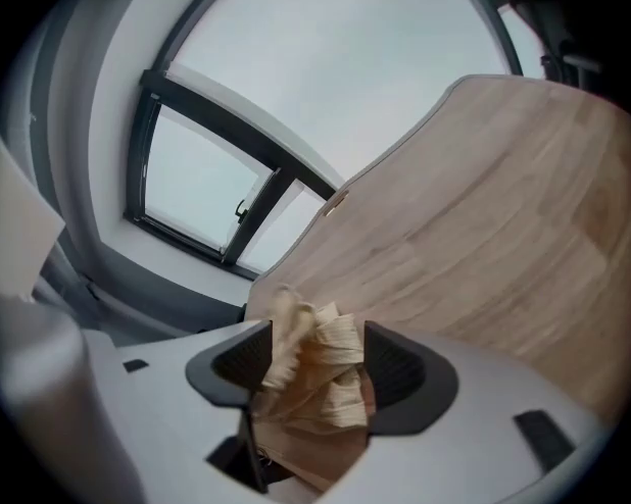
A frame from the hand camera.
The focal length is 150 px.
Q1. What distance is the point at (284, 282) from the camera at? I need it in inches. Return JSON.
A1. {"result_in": 21.8}

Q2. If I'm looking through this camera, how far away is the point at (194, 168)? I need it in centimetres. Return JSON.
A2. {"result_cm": 66.6}

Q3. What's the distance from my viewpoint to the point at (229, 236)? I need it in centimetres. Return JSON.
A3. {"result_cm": 104.1}

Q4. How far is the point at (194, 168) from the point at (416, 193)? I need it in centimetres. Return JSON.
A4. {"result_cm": 103.2}

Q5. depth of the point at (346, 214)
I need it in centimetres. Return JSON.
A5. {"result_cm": 42.7}

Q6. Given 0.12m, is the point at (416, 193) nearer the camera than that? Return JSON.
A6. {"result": false}

